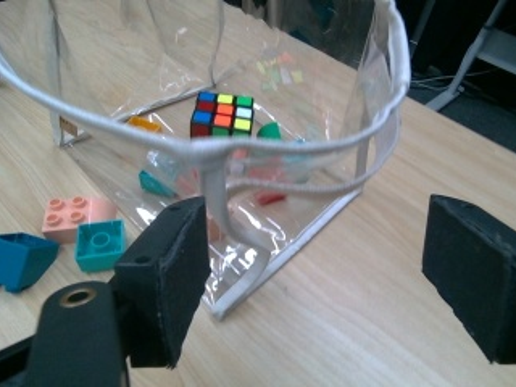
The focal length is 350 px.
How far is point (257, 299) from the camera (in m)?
0.271
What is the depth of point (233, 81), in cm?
44.9
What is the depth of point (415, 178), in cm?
40.2
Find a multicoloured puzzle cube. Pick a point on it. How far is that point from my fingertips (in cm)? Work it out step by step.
Where the fingertips would meet: pixel (314, 220), depth ≈ 11.2 cm
Multicoloured puzzle cube: pixel (223, 110), depth ≈ 33.2 cm
Forward = object depth - fingertip depth = 33.2 - 11.2 = 22.0 cm
Right of the fingertips ≈ -6.8 cm
Down from the fingertips ≈ -8.8 cm
Straight-line distance = √(forward² + right² + down²) = √(22.0² + (-6.8)² + (-8.8)²) = 24.7 cm
